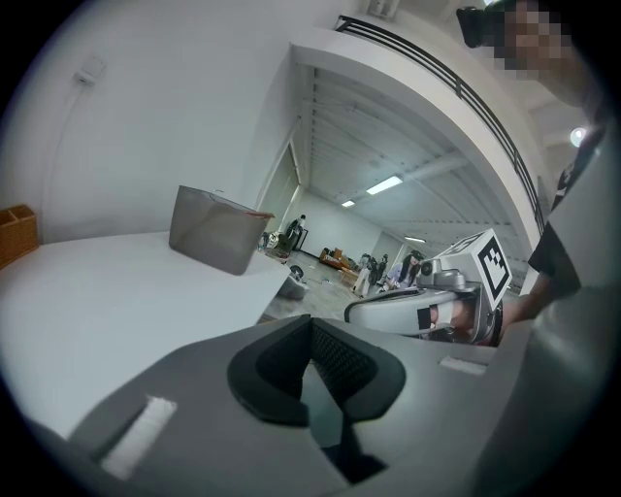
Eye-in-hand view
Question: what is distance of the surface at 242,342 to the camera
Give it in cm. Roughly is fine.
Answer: About 6 cm.

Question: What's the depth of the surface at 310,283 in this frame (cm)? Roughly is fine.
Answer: About 363 cm.

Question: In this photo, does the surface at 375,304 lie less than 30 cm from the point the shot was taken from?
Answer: Yes.

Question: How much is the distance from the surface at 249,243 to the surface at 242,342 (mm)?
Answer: About 483 mm.

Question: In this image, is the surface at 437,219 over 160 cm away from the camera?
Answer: Yes.

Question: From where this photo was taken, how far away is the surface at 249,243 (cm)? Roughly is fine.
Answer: About 51 cm.

